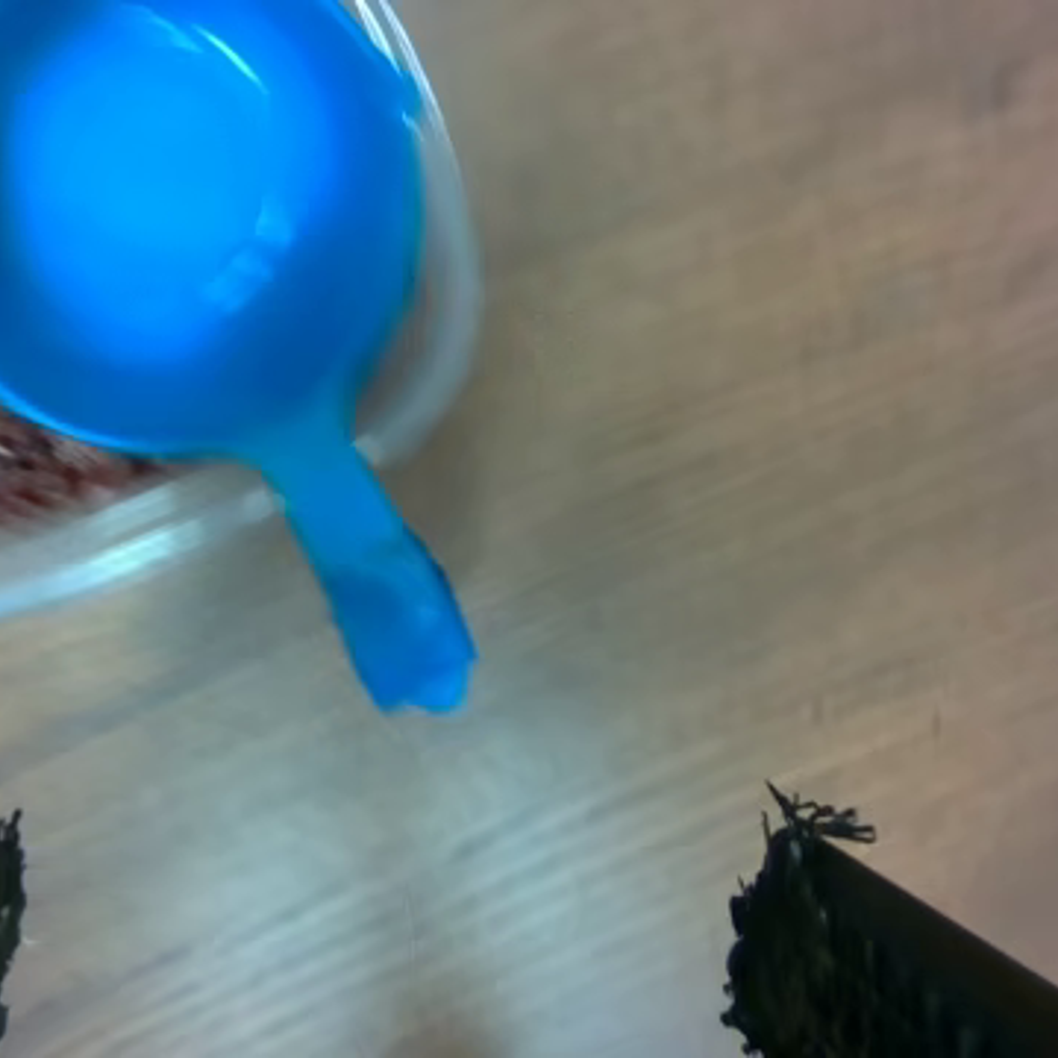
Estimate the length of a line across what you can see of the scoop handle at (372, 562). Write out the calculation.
Physical span: about 7.1 cm
Edges: (312, 435), (442, 711)
Span in the image = sqrt((442 - 312)^2 + (711 - 435)^2) = 305 px
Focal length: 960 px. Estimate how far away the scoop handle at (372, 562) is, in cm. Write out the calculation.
Depth = focal length * physical span / span in the image = 960 * 7.1 / 305 = 22.3 cm
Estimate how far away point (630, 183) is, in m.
0.26
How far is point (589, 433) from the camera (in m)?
0.28
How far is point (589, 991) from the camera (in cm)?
33.4
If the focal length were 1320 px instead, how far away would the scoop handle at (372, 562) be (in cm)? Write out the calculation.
Depth = focal length * physical span / span in the image = 1320 * 7.1 / 305 = 30.7 cm
